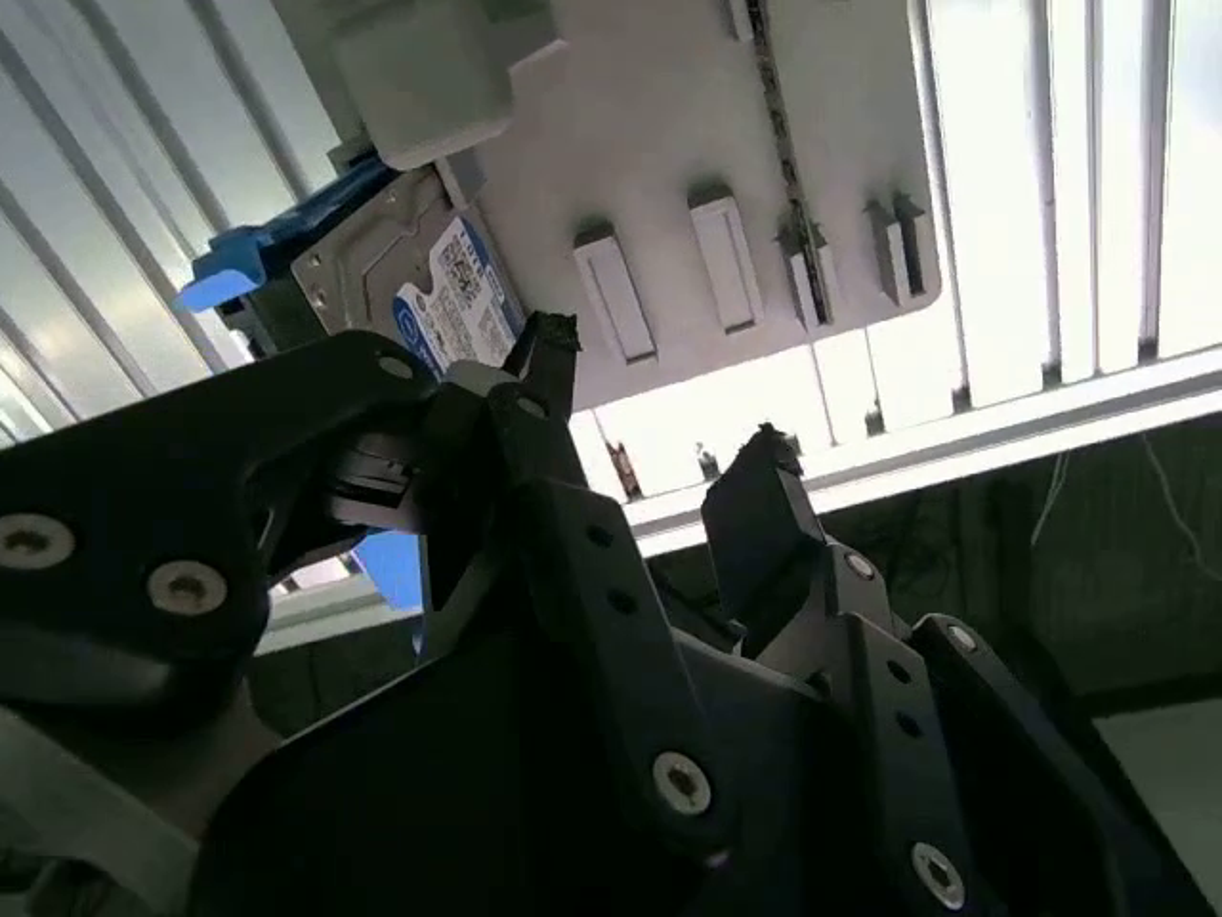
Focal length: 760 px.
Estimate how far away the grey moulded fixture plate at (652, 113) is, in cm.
29.1
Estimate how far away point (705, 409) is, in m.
0.353
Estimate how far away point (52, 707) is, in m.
0.057
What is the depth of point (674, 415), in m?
0.355
